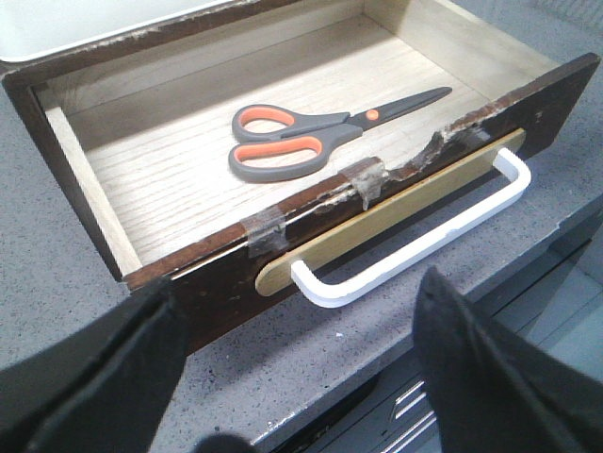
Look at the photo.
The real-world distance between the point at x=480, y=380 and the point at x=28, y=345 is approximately 40 cm.
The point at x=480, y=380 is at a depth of 8 cm.
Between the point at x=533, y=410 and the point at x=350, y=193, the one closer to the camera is the point at x=533, y=410.
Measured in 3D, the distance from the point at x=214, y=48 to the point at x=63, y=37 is 16 cm.
